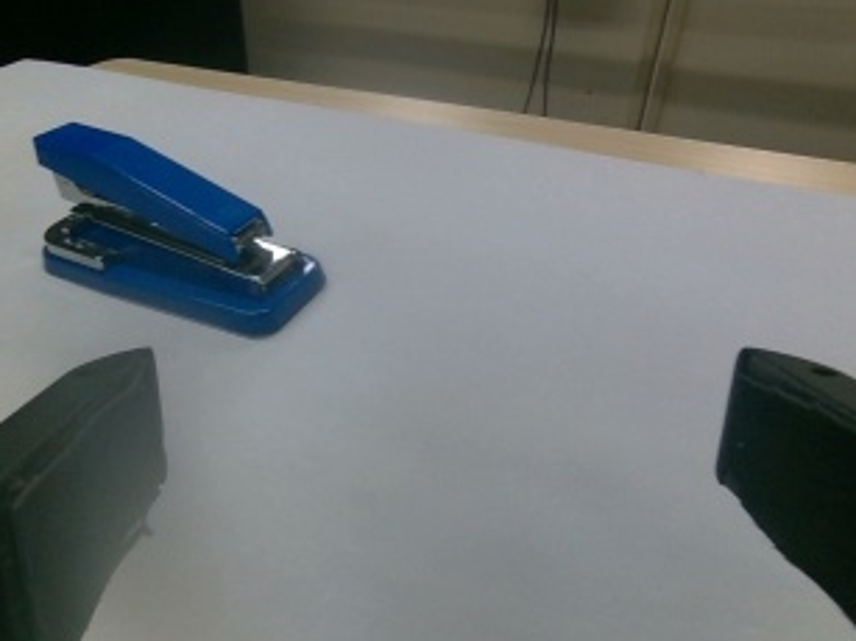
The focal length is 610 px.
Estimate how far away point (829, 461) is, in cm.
7.3
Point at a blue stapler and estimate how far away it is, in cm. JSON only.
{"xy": [160, 241], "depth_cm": 25.5}
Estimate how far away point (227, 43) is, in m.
1.25
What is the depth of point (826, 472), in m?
0.07
